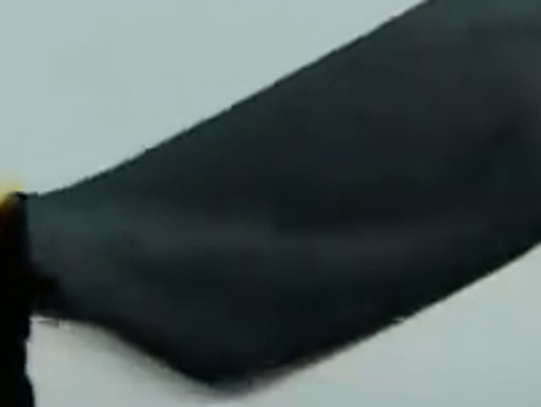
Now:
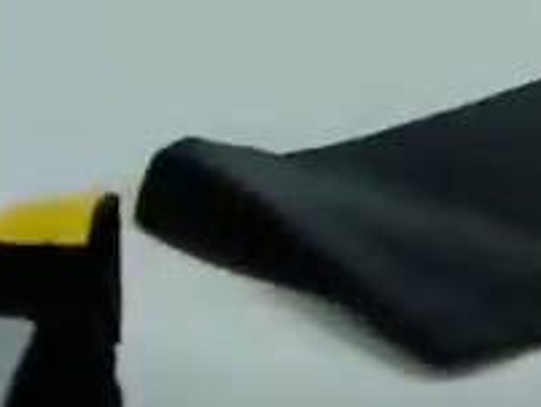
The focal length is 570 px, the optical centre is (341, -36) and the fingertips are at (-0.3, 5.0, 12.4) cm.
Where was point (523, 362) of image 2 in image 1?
[328, 364]
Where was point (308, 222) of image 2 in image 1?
[64, 263]
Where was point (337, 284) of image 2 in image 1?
[110, 316]
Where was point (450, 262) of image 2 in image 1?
[224, 276]
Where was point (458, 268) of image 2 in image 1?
[233, 280]
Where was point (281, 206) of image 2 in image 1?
[40, 252]
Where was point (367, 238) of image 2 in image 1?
[122, 268]
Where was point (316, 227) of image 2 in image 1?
[71, 267]
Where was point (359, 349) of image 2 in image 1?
[145, 379]
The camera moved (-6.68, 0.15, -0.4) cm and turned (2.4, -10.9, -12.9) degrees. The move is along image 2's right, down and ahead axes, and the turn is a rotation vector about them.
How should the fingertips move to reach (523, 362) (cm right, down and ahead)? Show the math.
In image 1: (328, 364)
Lens distortion: too large to triangulate
Depth by eye ≈ 13.9 cm
Right of the camera ≈ 5.7 cm
Down from the camera ≈ 12.4 cm
Offset = (right, down, depth) - fingertips = (5.7, 12.4, 13.9) - (-0.3, 5.0, 12.4) = (6.0, 7.4, 1.5) cm
Would closing now pinch that exact spot? no
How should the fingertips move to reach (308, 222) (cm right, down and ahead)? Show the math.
In image 1: (64, 263)
Lens distortion: too large to triangulate
Depth by eye ≈ 16.7 cm
Right of the camera ≈ -1.1 cm
Down from the camera ≈ 8.1 cm
Offset = (right, down, depth) - fingertips = (-1.1, 8.1, 16.7) - (-0.3, 5.0, 12.4) = (-0.8, 3.1, 4.3) cm
Would closing now pinch that exact spot? no
